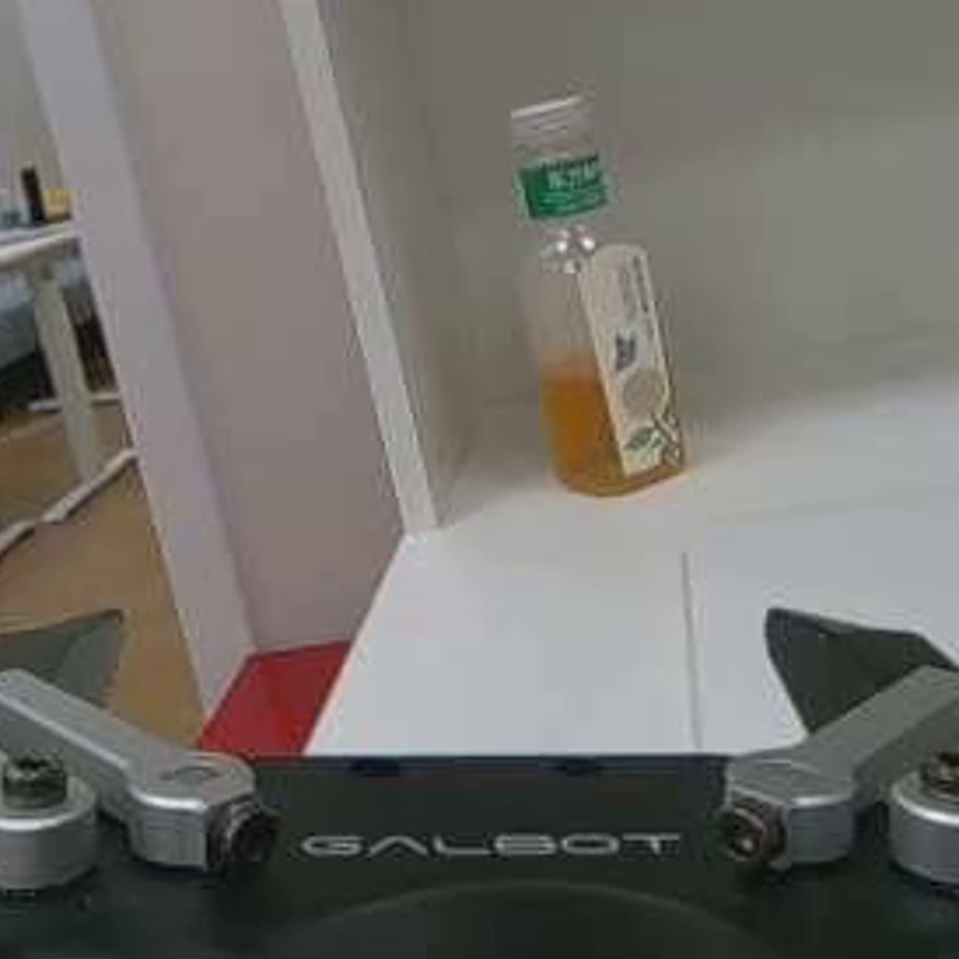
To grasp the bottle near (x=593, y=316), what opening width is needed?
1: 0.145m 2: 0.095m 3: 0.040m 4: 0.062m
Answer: 4
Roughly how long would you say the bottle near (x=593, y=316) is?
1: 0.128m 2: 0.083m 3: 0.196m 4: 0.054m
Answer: 3
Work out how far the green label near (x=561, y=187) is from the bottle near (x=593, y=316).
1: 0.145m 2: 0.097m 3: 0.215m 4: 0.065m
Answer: 4
